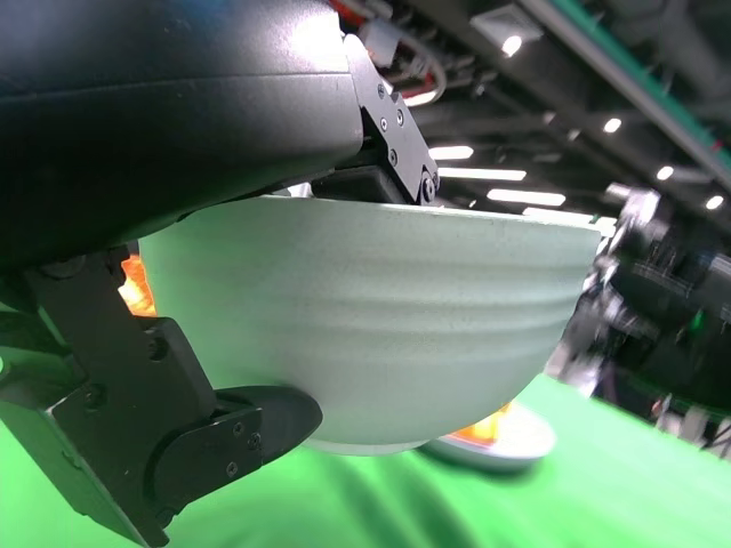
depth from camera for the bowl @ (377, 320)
About 9.7 cm.

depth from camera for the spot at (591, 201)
About 611.2 cm.

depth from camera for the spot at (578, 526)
About 34.0 cm.

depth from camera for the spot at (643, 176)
About 568.0 cm.

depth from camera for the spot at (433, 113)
About 577.0 cm.

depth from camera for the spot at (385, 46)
About 494.5 cm.

